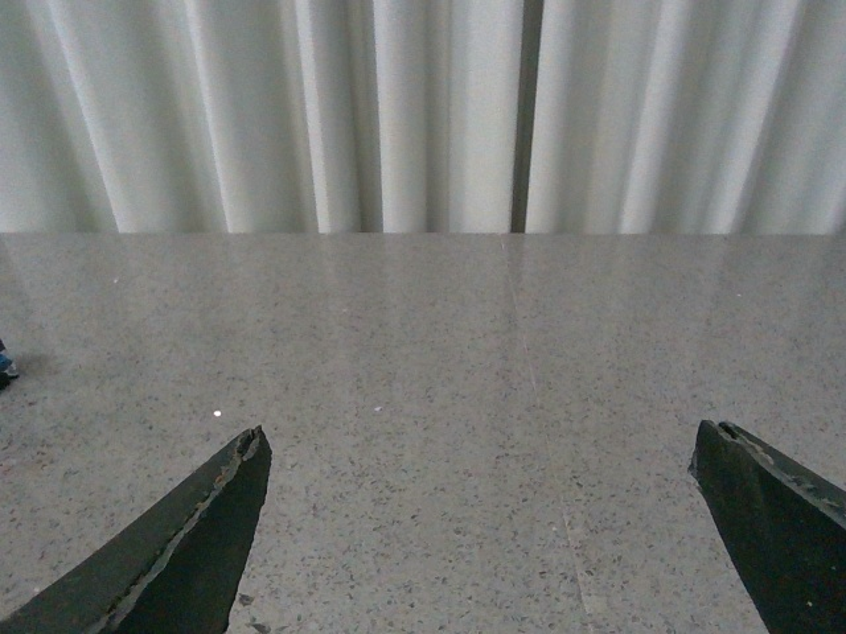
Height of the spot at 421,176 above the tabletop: 61 millimeters
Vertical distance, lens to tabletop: 233 millimeters
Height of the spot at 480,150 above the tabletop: 95 millimeters
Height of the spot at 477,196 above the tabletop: 38 millimeters
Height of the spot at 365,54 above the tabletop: 199 millimeters
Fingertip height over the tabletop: 163 millimeters
